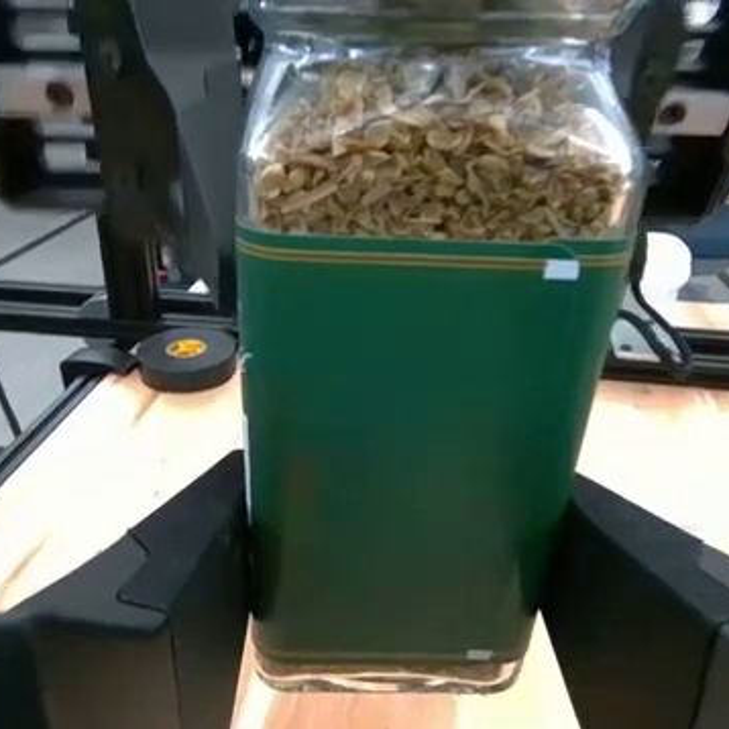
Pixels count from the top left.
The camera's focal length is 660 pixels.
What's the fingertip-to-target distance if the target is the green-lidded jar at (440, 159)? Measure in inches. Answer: About 2.3 in.
